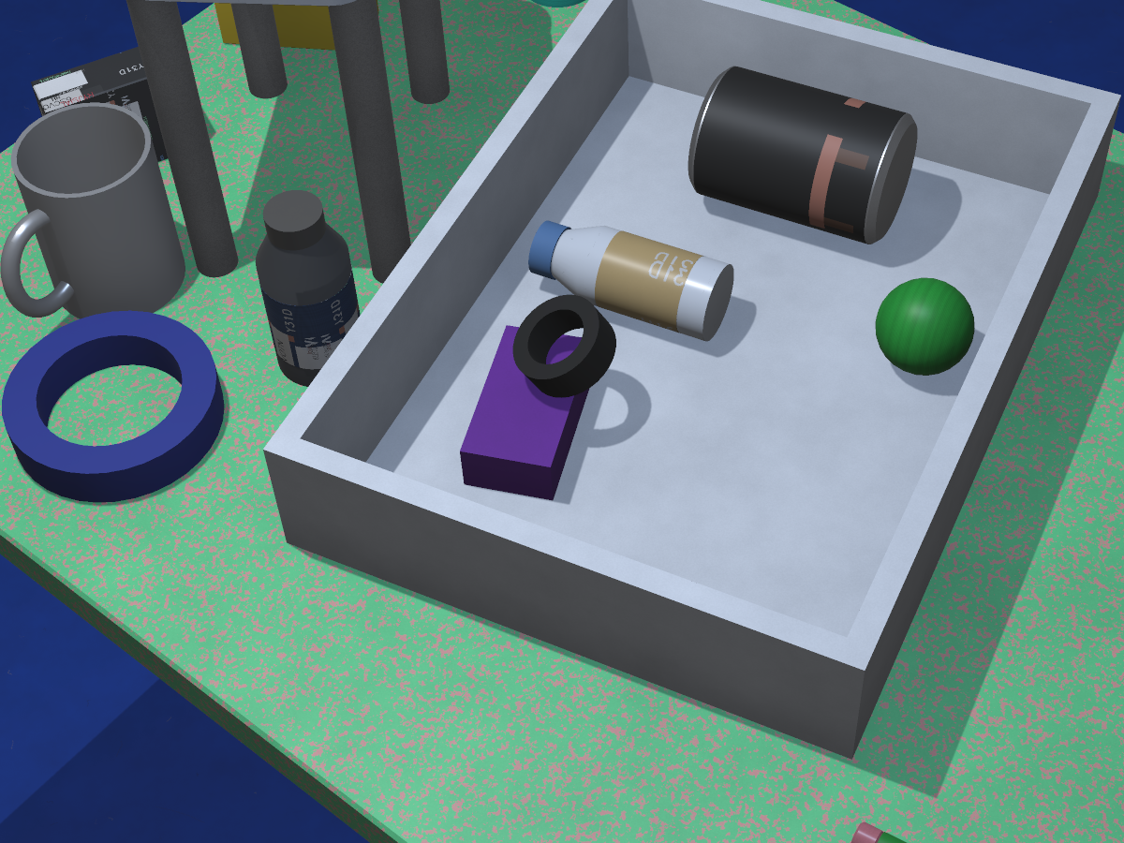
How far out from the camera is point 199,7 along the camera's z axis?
245.9cm

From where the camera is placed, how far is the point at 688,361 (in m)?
1.048

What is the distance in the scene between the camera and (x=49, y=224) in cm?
103.1

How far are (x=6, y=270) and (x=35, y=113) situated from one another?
4.578 ft

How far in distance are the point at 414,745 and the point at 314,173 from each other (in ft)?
1.293

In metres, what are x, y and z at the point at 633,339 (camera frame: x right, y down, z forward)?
(0.039, -0.044, 1.059)

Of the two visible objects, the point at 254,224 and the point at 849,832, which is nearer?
the point at 849,832

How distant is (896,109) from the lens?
112.1cm

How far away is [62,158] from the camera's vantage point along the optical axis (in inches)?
42.36

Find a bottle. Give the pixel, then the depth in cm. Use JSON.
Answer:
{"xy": [304, 284], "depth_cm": 99.2}

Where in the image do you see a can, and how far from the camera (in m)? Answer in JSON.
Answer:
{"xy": [802, 154], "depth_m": 1.055}

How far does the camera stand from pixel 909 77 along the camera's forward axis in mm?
1100

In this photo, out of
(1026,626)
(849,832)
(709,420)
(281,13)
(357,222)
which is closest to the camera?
(849,832)

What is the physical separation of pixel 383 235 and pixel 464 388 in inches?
3.85

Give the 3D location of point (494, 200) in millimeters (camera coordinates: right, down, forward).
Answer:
(-37, -119, 1061)

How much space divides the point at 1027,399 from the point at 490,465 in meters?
0.284

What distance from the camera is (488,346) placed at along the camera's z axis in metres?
1.060

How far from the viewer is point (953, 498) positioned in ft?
3.067
